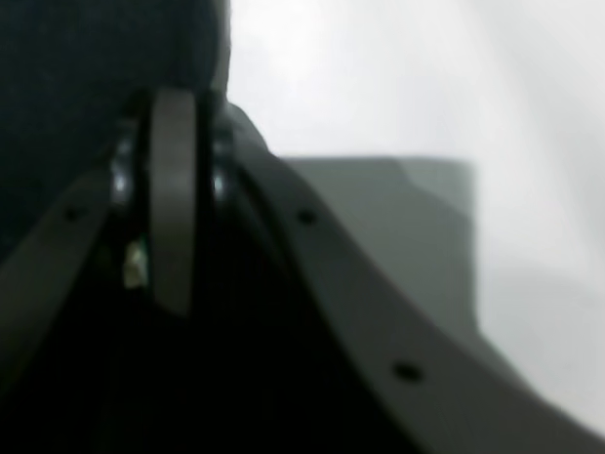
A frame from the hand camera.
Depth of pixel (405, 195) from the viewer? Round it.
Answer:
12 cm
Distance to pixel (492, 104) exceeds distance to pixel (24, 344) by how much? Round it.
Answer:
6 cm
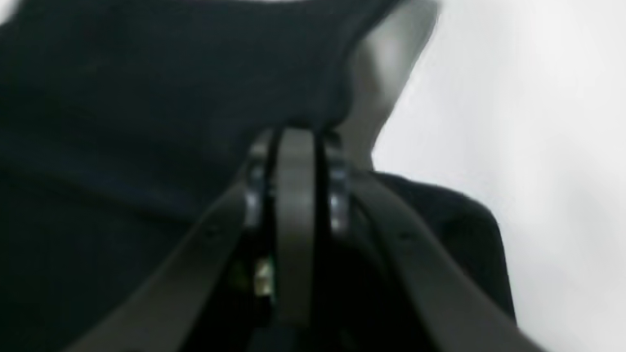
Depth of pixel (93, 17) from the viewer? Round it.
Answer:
19 cm
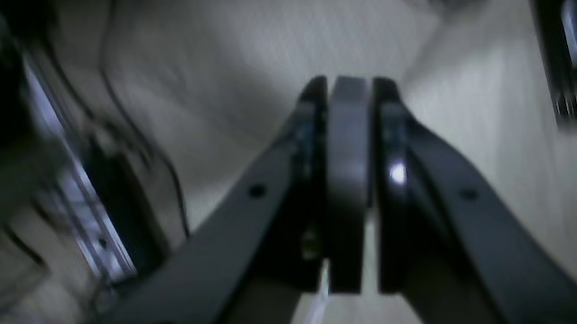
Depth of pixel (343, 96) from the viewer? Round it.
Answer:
10 cm
